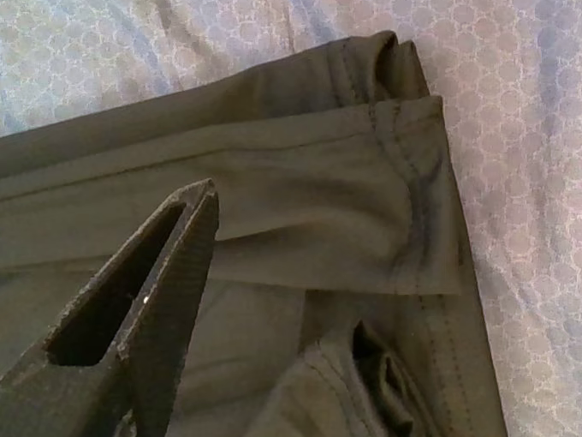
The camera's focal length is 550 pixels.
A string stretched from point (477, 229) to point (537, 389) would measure 55 mm.
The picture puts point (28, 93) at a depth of 233 mm.
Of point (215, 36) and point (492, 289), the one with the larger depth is point (215, 36).
